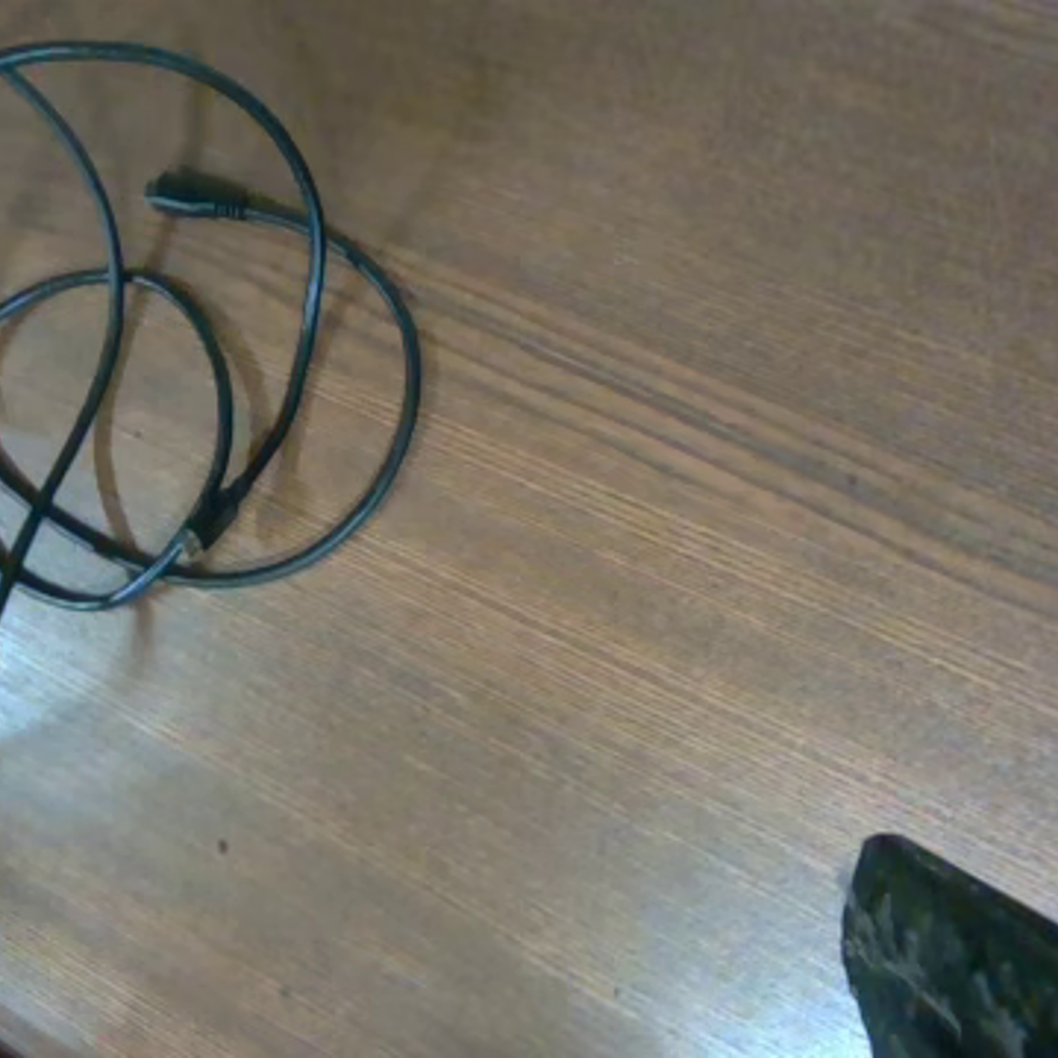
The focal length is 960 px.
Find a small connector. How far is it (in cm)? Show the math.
Location: (186, 192)
Edges: (148, 190), (251, 196)
Apparent span = √((251 − 148)² + (196 − 190)²) = 103 px
Real span ≈ 4.3 cm
Depth = focal length × real span ÷ apparent span = 960 × 4.3 ÷ 103 = 40.1 cm
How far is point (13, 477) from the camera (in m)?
0.396
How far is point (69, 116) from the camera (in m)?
0.403
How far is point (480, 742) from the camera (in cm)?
34.2
